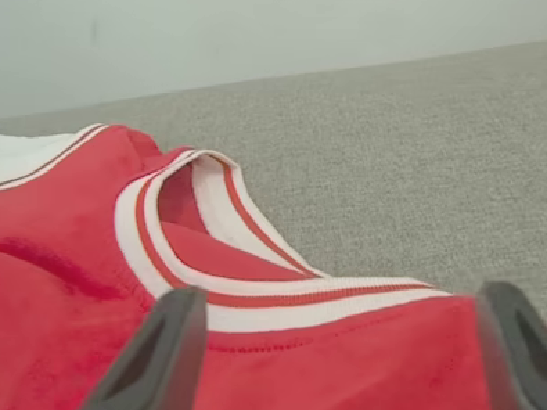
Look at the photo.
From the camera's point of view, is the spot at pixel (121,262) or the spot at pixel (9,96) farther away?
Answer:
the spot at pixel (9,96)
Is the gap between the camera and the spot at pixel (488,64) smaller than 20 cm? (Y/N)
Answer:
N
Measure how much further back the spot at pixel (525,9) is relative to the spot at pixel (229,364). No need to be exact.
Answer:
37 cm
In this image, is the spot at pixel (234,281) over 30 cm away from the camera? (Y/N)
Answer:
N
From this vantage point, how far off is the spot at pixel (321,15)? No need to be exact.
Answer:
55 cm
If you stretched a string from the spot at pixel (525,9) straight to the spot at pixel (234,281), how long would it be? No need to be exact.
Answer:
45 cm
